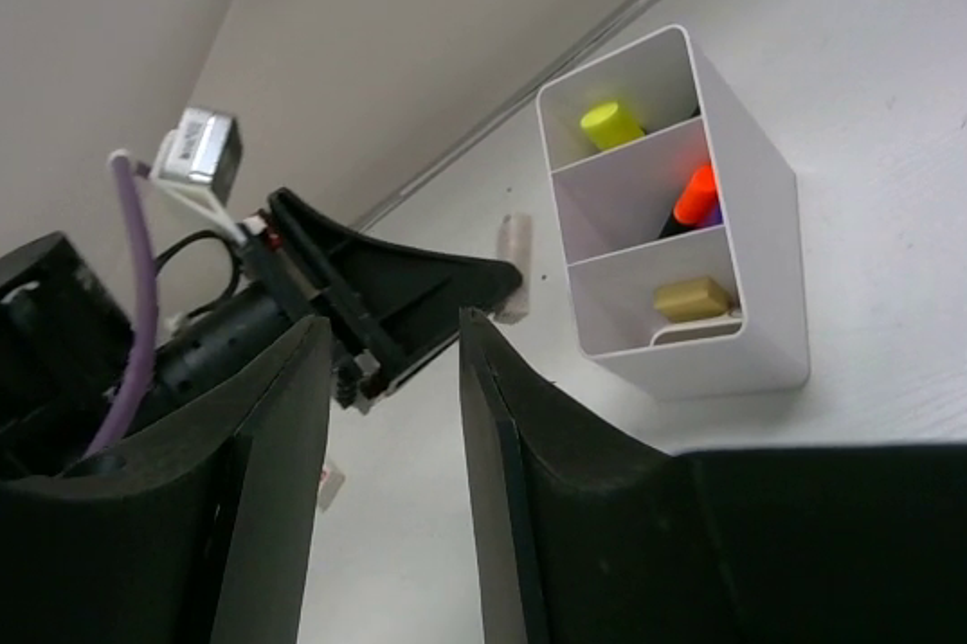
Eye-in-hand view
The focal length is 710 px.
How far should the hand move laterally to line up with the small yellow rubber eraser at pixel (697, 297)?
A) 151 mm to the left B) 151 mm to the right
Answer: B)
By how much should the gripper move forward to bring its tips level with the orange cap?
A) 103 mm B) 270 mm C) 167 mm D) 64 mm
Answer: C)
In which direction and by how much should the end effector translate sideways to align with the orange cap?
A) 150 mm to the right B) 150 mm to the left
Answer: A)
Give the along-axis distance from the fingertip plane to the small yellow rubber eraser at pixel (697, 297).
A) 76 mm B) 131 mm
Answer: B)
